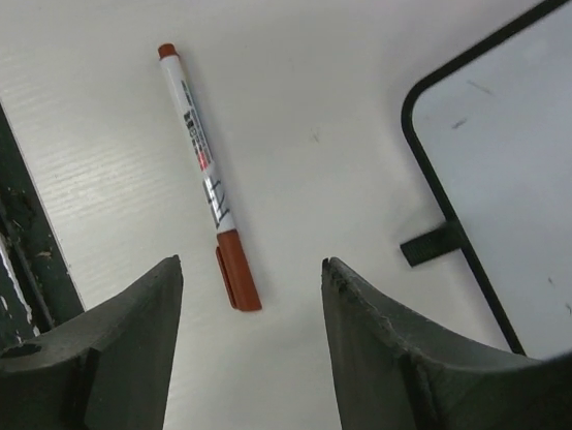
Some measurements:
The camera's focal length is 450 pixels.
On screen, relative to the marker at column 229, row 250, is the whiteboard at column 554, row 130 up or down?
Up
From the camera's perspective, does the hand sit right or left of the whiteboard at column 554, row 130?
Left
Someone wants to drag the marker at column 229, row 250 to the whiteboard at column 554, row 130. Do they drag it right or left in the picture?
Right
